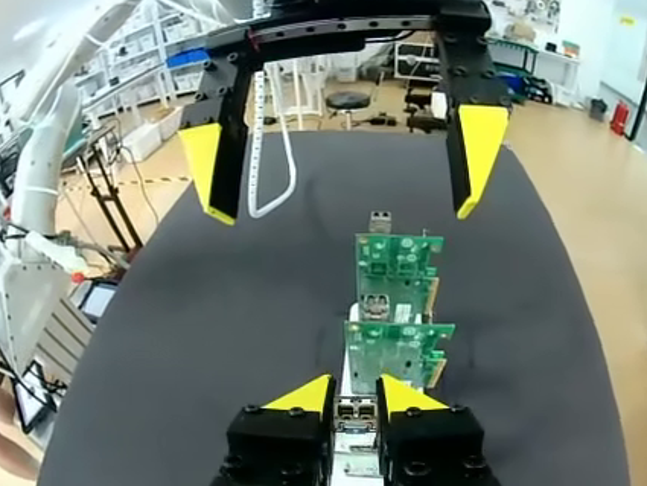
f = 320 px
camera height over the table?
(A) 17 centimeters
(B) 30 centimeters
B
